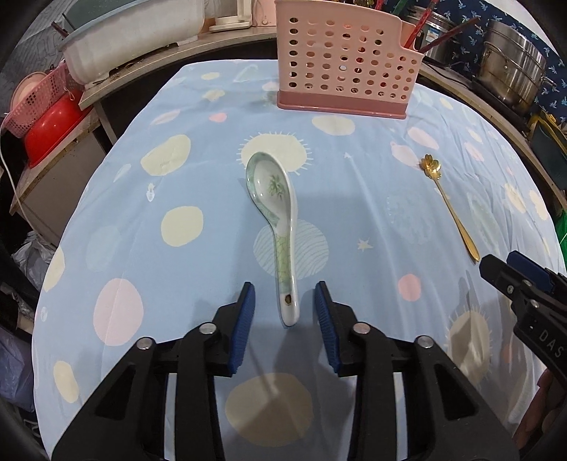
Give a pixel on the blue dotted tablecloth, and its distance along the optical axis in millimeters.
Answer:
[372, 220], 153 millimeters

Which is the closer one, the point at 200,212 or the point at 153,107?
the point at 200,212

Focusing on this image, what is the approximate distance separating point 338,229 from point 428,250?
7.4 cm

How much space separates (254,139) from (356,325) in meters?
0.187

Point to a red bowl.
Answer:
(53, 131)

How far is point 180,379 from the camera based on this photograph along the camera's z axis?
50mm

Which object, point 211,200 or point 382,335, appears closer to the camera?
point 382,335

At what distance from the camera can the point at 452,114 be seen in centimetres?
27.0

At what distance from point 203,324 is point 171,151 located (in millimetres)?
179

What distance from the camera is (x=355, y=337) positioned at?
0.073 m

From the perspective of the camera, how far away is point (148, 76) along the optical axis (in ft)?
1.035

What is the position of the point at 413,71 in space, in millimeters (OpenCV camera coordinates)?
(165, -201, 185)

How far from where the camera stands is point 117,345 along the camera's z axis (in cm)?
9.5

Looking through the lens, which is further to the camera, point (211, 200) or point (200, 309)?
point (211, 200)

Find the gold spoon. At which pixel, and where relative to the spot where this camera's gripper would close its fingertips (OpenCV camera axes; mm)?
(448, 205), offset (156, -58, 32)

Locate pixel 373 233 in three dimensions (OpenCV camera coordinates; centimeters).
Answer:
(6.4, 0.2, 14.7)

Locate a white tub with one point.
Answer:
(134, 35)

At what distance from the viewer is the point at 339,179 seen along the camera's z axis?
0.175m

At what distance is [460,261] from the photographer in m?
0.133

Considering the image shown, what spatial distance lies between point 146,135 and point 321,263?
24.3 cm

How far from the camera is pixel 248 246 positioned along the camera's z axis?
5.57 inches

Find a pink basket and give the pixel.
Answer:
(42,99)
